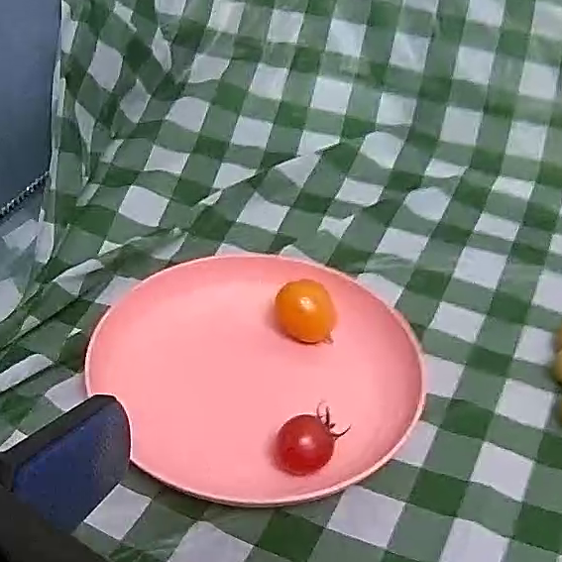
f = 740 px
[request] Is the bare pink plate at pixel (193, 353) skinnier than 50 centimetres?
[reply] yes
[request] To bring the cherry tomato at pixel (304, 308) to the bare pink plate at pixel (193, 353), should the robot move it toward the left or the right side of the image?
[reply] left
